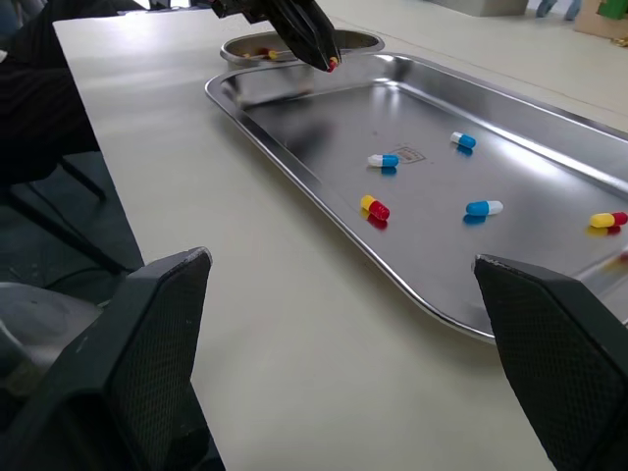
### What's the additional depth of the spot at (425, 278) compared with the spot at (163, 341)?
7.3 cm.

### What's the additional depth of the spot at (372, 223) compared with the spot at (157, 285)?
13.4 cm.

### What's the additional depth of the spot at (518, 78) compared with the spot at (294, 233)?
22.0 cm.

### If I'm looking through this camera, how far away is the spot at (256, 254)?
19.6 cm.

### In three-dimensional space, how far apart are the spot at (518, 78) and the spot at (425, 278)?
39.5 cm.

